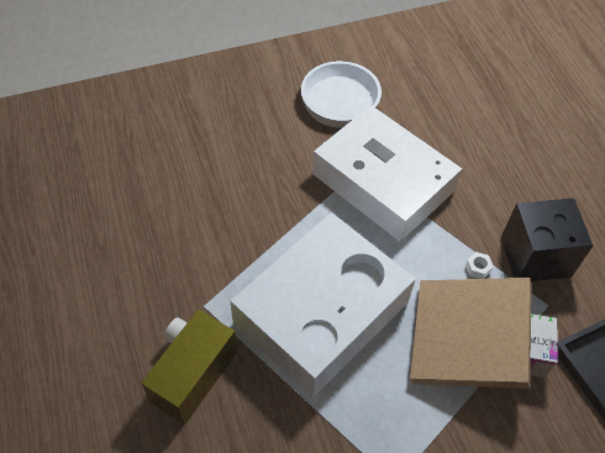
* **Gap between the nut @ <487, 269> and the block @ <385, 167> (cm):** 7.5 cm
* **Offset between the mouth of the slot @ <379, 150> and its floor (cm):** 2.6 cm
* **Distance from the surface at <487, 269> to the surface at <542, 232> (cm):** 7.6 cm
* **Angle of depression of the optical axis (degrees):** 57°
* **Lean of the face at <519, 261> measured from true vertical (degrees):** 0°
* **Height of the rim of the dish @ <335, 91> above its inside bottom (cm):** 2.0 cm
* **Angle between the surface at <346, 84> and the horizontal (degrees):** 1°
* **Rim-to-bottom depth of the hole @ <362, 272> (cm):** 2.0 cm
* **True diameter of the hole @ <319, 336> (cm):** 3.8 cm
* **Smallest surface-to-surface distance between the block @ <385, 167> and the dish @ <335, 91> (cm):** 0.7 cm
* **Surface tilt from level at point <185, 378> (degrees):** 0°
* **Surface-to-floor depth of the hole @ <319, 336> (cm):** 0.6 cm
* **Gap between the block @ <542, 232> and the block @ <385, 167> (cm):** 8.1 cm
